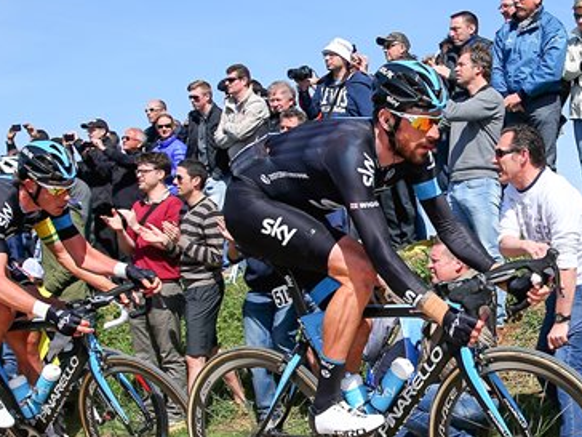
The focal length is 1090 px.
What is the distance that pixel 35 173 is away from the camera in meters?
7.63

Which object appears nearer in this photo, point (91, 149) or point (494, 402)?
point (494, 402)

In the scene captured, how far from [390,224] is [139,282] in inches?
193

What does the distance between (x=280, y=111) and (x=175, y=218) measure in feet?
5.70

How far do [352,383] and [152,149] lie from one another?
792cm

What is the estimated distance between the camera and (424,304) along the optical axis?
216 inches

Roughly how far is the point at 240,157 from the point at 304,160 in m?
0.68

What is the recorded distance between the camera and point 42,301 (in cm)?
751

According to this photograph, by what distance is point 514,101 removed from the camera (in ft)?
33.7

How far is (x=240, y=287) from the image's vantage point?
13187 millimetres

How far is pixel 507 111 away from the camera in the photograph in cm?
1043

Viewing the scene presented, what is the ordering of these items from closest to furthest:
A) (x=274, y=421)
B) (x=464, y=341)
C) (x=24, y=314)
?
(x=464, y=341), (x=274, y=421), (x=24, y=314)

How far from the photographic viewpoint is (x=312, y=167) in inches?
237

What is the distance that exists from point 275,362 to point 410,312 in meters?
1.02

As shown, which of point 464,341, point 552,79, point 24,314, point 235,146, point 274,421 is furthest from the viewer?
point 235,146

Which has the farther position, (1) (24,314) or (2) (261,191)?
(1) (24,314)

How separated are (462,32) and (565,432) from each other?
6327 millimetres

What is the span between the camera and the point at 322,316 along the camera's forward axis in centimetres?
621

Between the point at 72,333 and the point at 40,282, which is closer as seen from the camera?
the point at 72,333

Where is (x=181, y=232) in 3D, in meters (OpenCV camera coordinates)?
(-0.98, 0.13, 9.78)

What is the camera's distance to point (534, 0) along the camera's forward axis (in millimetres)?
10409

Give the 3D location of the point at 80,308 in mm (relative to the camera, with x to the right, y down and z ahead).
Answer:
(-1429, 609, 7434)

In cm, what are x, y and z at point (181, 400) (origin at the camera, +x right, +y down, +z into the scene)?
(-71, 118, 708)
